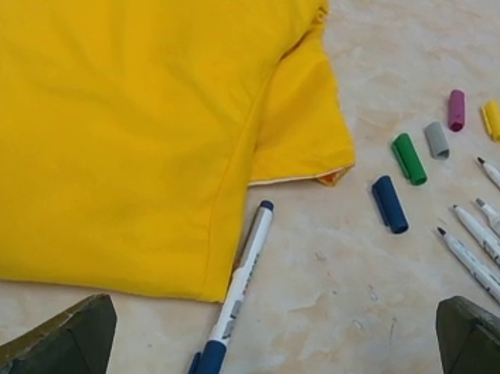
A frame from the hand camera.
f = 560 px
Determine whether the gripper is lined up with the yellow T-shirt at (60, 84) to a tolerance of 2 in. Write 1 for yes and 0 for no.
0

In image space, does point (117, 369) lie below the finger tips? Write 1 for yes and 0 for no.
1

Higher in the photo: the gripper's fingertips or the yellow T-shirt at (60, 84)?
the yellow T-shirt at (60, 84)

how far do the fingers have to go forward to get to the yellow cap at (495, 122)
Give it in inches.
11.6 in

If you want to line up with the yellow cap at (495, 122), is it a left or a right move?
right

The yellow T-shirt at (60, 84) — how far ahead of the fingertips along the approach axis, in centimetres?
15.5 cm

